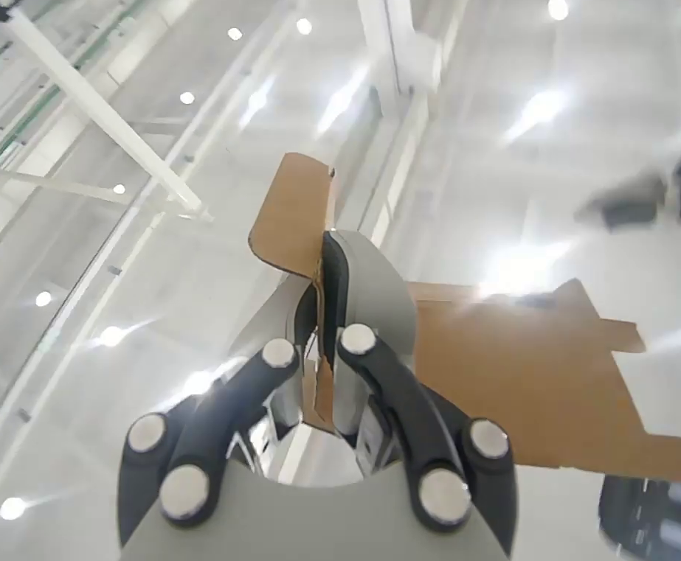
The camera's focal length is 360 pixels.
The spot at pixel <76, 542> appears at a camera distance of 352 cm.
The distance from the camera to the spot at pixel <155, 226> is 480 cm.
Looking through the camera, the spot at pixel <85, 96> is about 308 cm away.
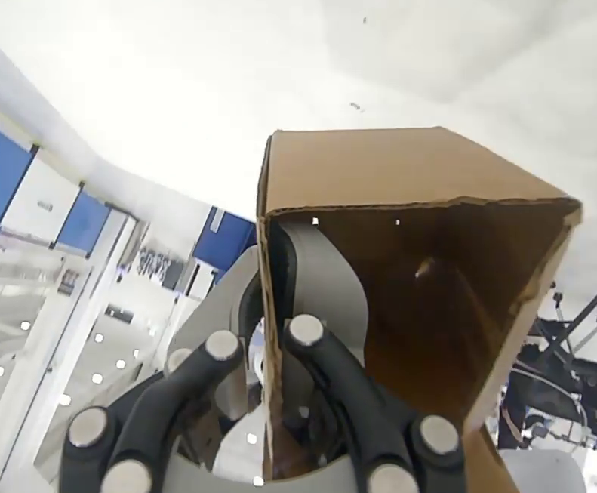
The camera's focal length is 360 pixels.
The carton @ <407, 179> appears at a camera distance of 12 cm.
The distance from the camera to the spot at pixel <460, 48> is 19 cm.
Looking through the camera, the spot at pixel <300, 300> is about 10 cm away.
